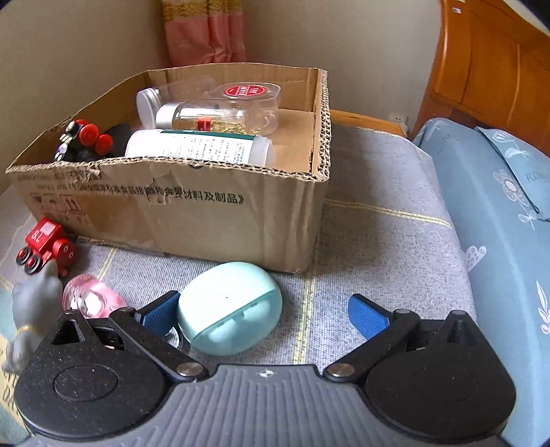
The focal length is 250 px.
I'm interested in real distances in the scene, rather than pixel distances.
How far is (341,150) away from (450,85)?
2.476 ft

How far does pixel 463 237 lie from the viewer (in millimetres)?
471

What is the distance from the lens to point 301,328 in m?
0.141

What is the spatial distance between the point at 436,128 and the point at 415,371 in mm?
881

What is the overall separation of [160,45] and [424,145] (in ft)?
3.086

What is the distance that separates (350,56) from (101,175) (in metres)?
1.017

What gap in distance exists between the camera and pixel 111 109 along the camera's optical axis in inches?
9.48

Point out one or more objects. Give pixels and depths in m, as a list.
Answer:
- pink toy [90,298]: 0.118 m
- box [193,206]: 0.123 m
- mint case [229,308]: 0.109 m

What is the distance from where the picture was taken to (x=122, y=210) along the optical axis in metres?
0.135

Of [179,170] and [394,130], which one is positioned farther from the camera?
[394,130]

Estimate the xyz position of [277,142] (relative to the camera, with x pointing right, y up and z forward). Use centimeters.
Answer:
(1.1, 9.1, 23.9)

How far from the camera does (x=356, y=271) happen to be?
0.545 ft

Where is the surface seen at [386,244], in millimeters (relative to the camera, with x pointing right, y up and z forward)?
(92, -7, 181)

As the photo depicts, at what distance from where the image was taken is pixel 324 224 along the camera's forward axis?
0.193 metres

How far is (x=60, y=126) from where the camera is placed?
0.174 m

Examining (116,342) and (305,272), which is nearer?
(116,342)

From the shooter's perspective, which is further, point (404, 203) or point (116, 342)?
point (404, 203)

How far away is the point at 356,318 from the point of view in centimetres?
12.3
